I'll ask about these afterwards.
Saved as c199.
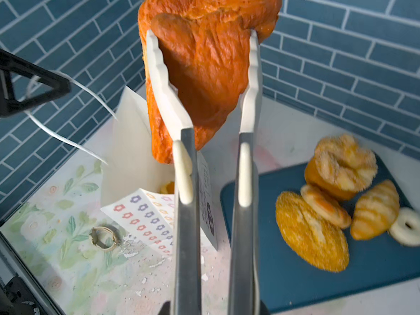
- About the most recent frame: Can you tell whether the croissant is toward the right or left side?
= right
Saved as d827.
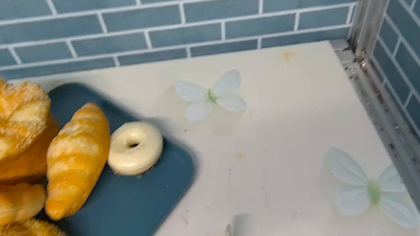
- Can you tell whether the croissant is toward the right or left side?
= left
